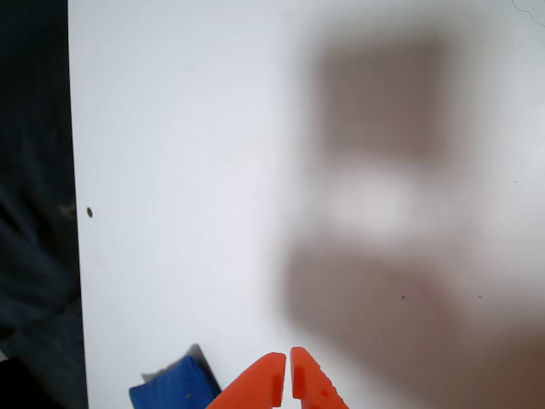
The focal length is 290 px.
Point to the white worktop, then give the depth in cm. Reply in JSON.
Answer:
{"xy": [187, 170], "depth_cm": 15.1}

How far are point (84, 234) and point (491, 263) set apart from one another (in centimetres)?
25.4

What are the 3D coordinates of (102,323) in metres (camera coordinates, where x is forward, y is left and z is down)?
(0.249, 0.141, 0.096)

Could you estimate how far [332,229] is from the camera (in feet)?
0.336

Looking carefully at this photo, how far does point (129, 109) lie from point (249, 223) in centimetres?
9.9

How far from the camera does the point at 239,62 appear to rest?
4.60 inches

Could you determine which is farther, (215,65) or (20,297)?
(20,297)

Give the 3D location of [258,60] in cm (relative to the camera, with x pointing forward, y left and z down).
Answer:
(11.1, 0.5, -5.5)

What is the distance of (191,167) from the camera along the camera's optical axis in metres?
0.149

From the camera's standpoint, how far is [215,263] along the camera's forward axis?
0.155 meters

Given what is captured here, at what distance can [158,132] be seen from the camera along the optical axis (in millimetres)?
156

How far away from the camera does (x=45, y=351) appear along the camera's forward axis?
24.48 inches

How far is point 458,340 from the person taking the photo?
8.2cm

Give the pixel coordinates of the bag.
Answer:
[170, 389]

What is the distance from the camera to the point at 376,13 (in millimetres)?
79

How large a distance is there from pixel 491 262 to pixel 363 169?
4.0 cm

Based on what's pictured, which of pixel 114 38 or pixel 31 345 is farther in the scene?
pixel 31 345

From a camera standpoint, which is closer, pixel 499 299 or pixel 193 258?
pixel 499 299

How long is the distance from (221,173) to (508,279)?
109mm
